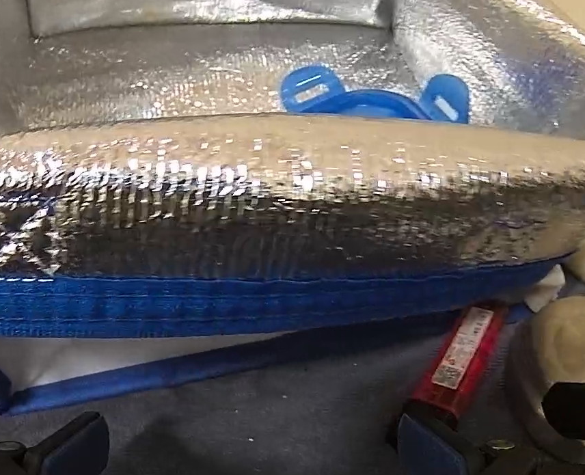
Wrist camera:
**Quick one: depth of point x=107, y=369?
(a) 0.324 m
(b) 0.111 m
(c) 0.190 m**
c

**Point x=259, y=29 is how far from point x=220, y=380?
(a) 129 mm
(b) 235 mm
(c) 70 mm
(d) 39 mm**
b

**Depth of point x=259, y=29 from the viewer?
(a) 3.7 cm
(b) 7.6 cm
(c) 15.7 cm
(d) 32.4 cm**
d

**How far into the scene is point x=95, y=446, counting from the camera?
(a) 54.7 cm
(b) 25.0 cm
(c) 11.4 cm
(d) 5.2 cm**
c

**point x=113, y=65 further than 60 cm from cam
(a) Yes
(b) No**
b

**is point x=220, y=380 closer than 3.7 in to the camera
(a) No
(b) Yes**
a

